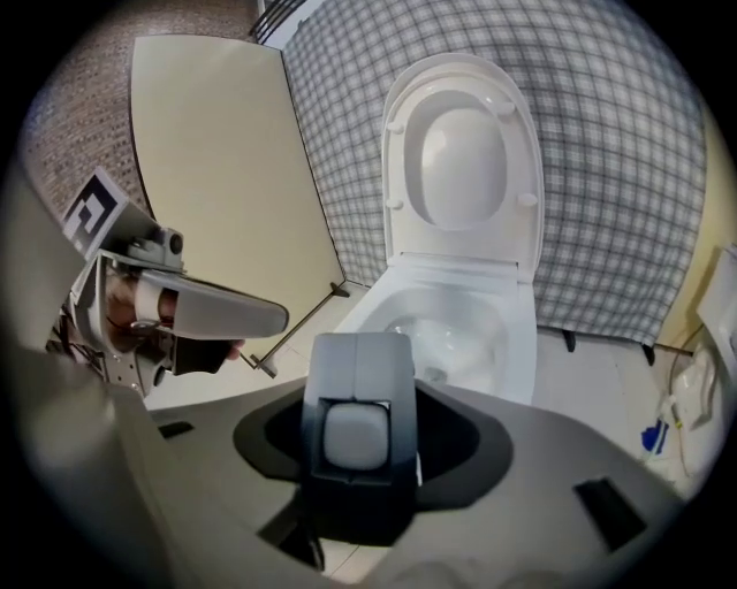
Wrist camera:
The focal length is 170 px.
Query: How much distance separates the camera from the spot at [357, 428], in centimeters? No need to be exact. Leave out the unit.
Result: 6
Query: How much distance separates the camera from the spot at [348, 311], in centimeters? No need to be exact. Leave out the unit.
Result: 109
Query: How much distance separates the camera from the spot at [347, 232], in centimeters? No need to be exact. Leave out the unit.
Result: 102
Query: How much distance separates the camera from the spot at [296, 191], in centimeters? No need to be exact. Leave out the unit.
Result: 88
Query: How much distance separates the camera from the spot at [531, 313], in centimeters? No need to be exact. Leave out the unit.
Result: 25
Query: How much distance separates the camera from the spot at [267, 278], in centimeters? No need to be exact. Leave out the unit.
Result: 85
